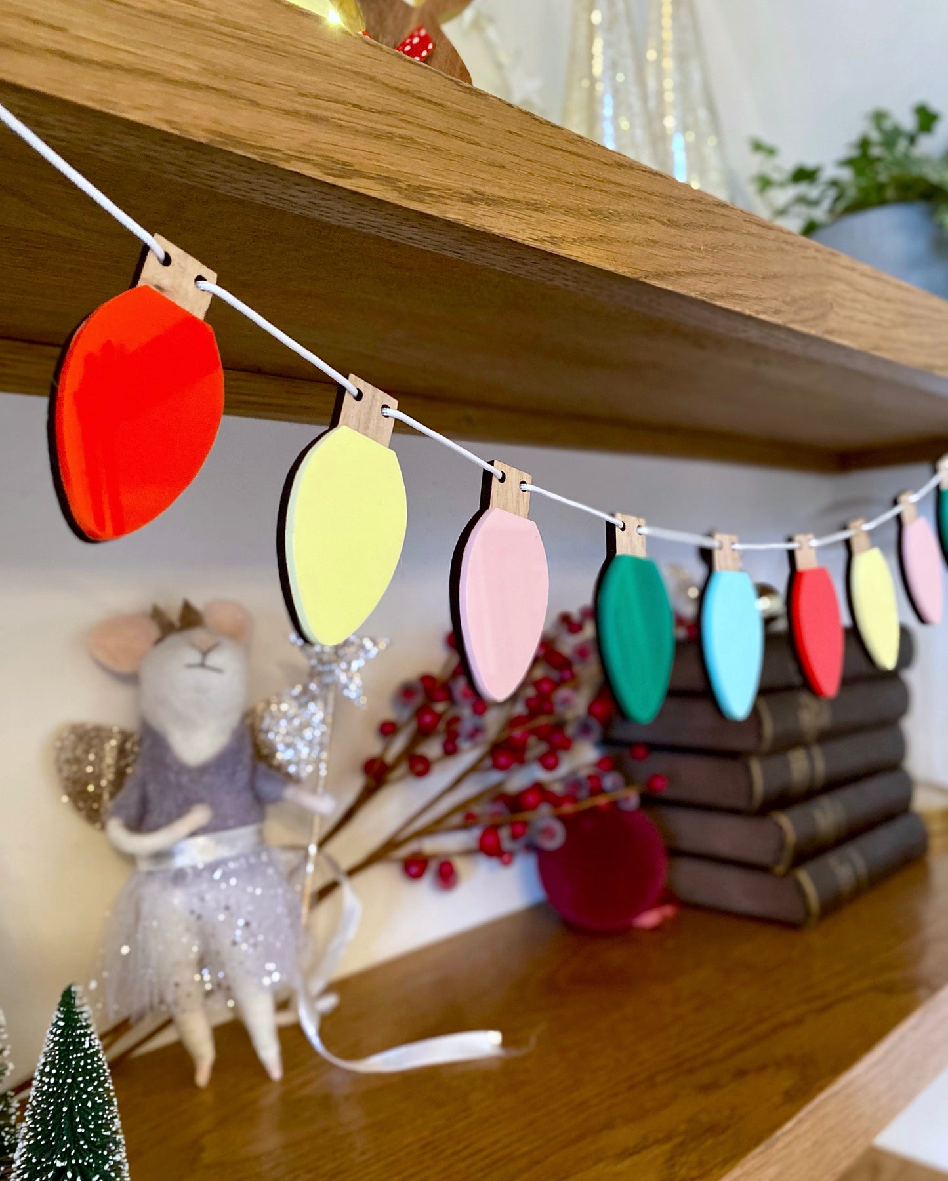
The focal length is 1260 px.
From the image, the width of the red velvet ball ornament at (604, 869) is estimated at 6 cm.
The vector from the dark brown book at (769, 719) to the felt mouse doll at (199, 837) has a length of 29 cm.
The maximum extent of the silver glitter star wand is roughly 11 cm.
